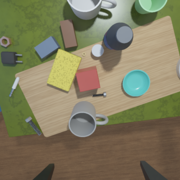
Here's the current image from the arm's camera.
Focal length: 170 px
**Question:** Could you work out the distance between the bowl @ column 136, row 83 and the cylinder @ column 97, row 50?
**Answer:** 15.7 cm.

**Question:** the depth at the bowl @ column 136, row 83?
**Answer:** 50.4 cm.

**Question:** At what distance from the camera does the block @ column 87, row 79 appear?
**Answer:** 42.5 cm.

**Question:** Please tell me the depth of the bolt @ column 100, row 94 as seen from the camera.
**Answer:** 50.8 cm.

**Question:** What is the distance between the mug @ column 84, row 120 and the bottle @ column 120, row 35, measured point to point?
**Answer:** 31.5 cm.

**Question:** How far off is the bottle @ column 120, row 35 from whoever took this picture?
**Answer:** 30.5 cm.

